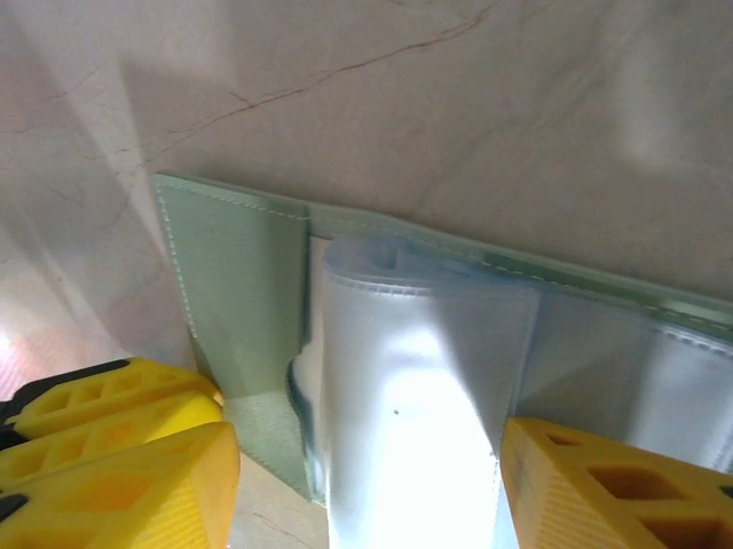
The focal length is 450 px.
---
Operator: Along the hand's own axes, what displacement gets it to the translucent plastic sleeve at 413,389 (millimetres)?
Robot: Right by 10 mm, up by 8 mm and forward by 8 mm
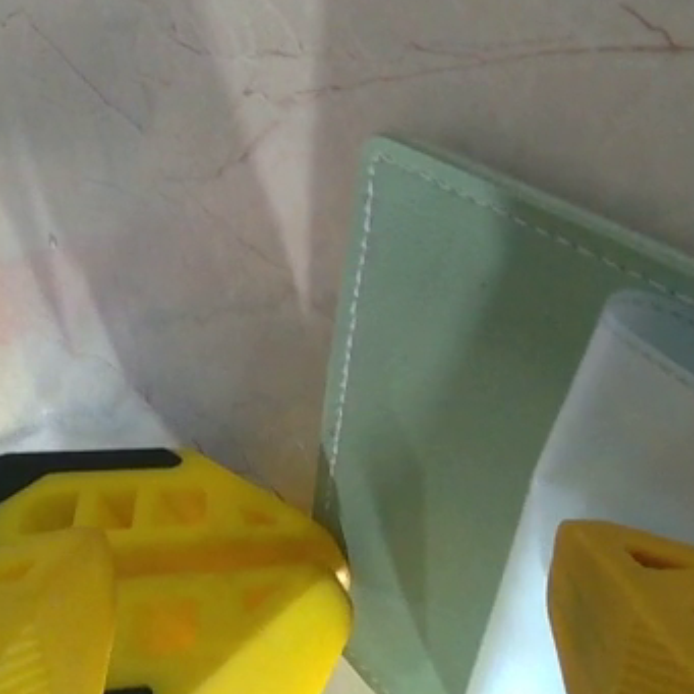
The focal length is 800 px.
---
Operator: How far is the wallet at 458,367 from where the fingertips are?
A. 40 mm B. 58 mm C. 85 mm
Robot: A.
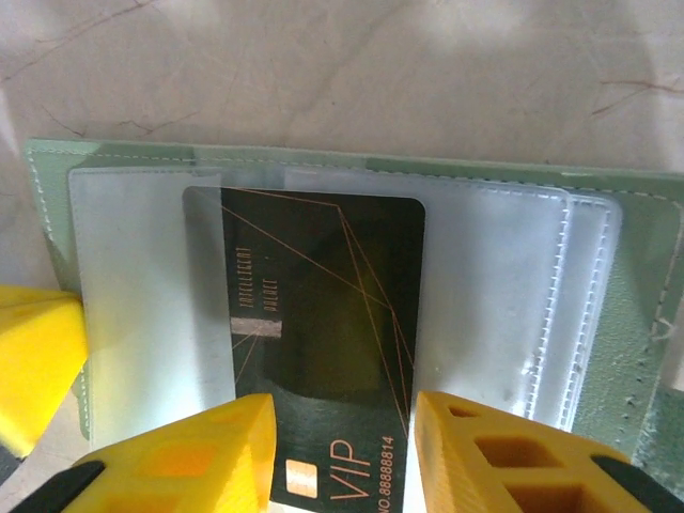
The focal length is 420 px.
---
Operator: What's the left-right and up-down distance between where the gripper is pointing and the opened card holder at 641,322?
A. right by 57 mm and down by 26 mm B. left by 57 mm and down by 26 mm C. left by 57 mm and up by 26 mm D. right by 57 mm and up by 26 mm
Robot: D.
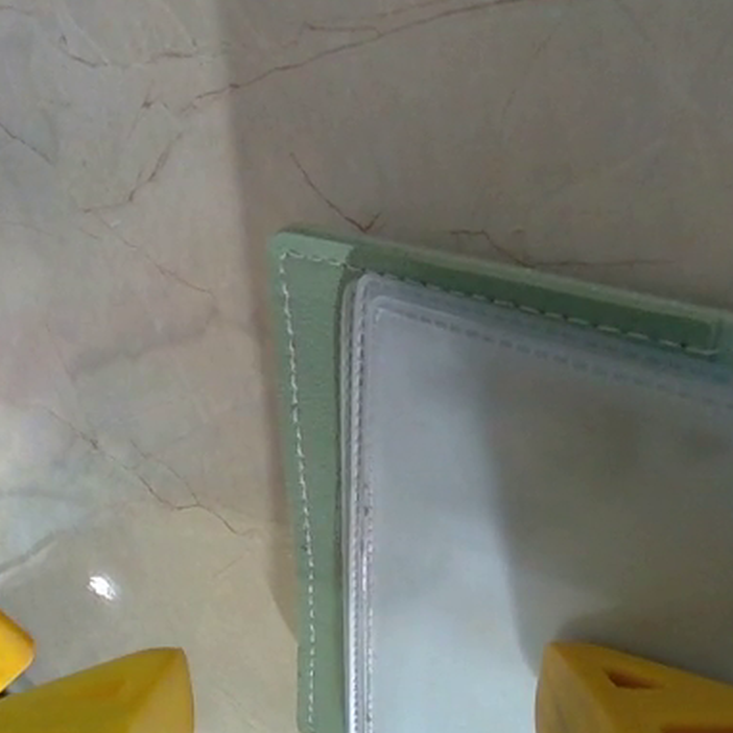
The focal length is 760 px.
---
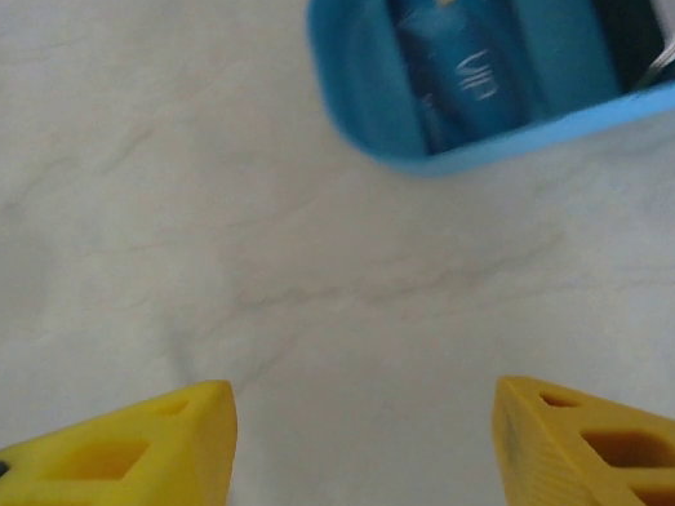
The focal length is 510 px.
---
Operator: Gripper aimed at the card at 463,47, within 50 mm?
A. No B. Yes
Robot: A.
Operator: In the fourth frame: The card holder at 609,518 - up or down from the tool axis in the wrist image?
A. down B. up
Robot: B.
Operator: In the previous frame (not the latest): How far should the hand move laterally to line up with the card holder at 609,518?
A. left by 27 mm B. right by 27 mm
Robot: B.
